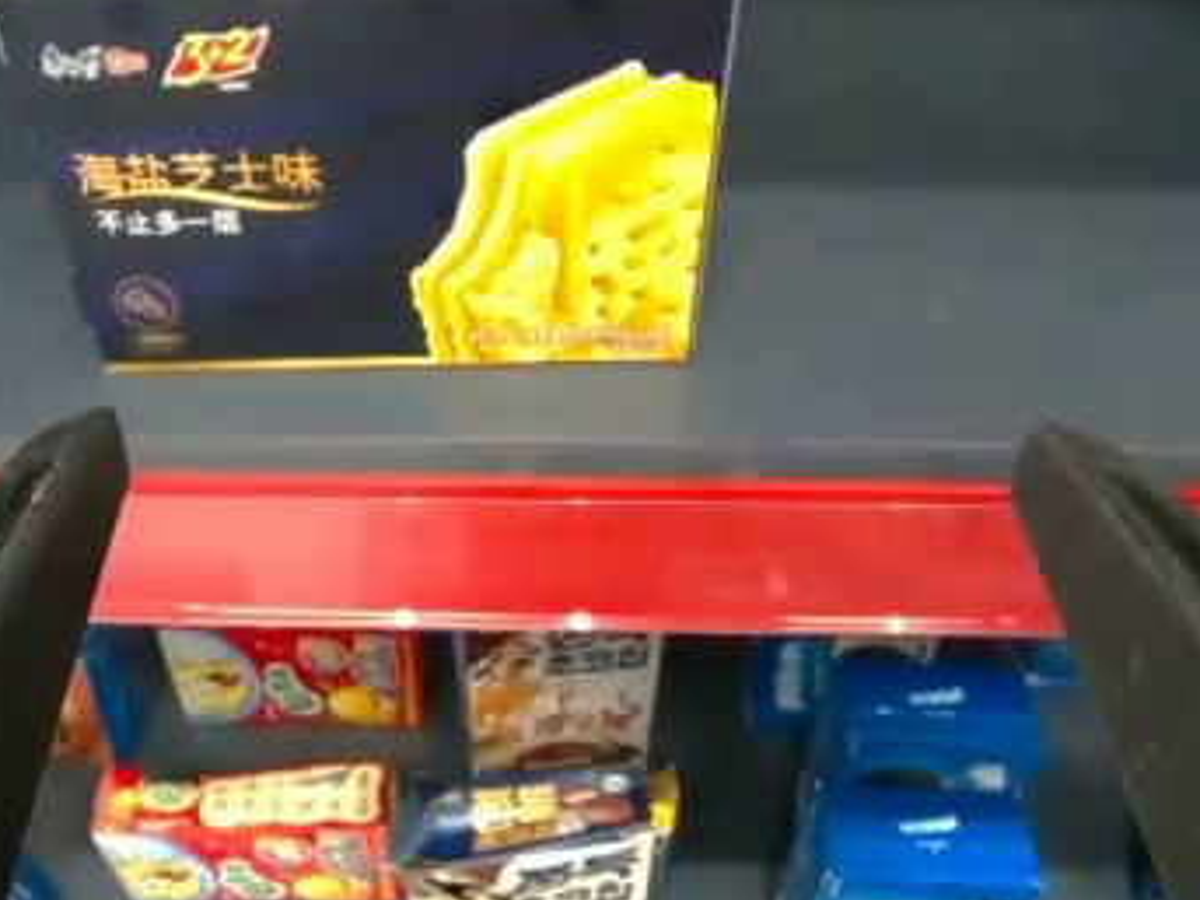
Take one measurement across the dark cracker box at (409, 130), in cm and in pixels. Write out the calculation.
True span ≈ 15.6 cm
Endpoints: (36, 148), (721, 115)
Apparent span = sqrt((721 - 36)^2 + (148 - 115)^2) = 686 px
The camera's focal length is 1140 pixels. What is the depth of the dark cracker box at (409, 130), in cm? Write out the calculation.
Depth = focal length * true span / apparent span = 1140 * 15.6 / 686 = 25.9 cm
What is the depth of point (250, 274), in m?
0.282
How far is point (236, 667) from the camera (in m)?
0.656
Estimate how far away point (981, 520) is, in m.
0.277
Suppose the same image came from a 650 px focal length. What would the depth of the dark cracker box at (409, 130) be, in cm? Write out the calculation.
Depth = focal length * true span / apparent span = 650 * 15.6 / 686 = 14.8 cm
